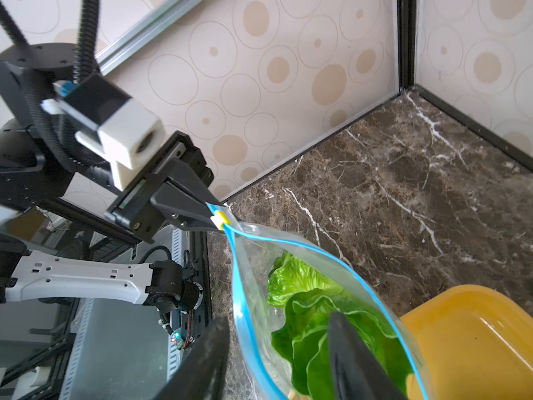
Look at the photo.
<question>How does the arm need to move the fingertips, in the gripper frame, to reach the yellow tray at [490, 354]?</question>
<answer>29.6 cm to the right; 23.3 cm down; 12.7 cm forward</answer>
